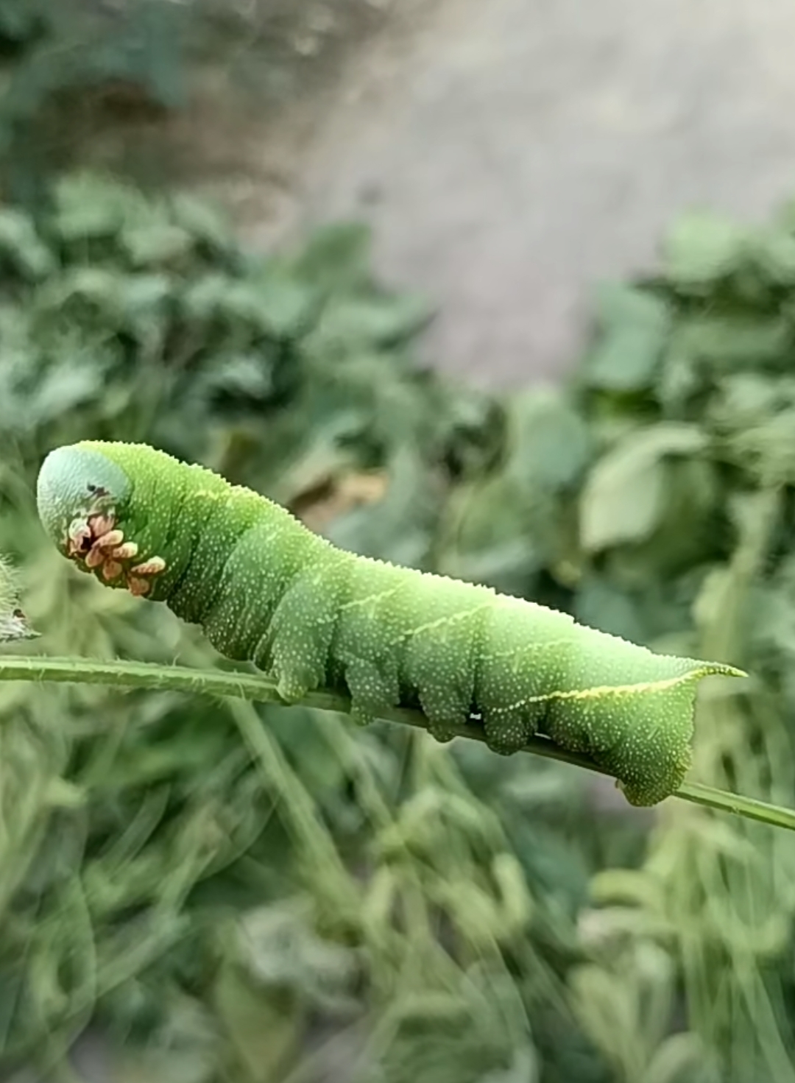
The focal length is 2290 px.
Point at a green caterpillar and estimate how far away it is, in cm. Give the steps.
Pixel: (369, 620)
Endpoints: (38, 489), (688, 744)
Size in the image = sqrt((688 - 38)^2 + (744 - 489)^2) = 698 px
Actual size: about 6.0 cm
Distance from the camera = focal length * actual size / size in the image = 2290 * 6.0 / 698 = 19.7 cm
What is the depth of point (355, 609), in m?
0.197
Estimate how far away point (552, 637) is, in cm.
20.0
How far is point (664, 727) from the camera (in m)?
0.198
